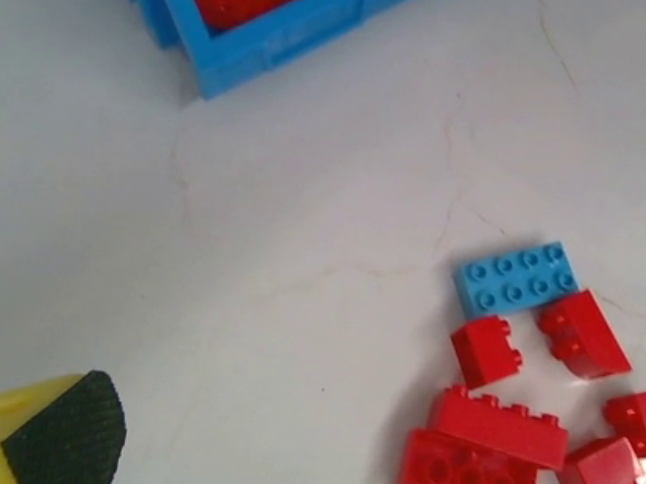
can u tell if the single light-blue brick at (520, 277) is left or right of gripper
right
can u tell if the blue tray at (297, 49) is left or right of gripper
left
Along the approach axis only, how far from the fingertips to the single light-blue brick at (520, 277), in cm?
21.4 centimeters
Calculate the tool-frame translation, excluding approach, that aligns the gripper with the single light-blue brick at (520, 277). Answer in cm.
right by 6.0 centimeters and down by 12.6 centimeters
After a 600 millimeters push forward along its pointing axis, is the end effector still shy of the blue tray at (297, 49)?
nope
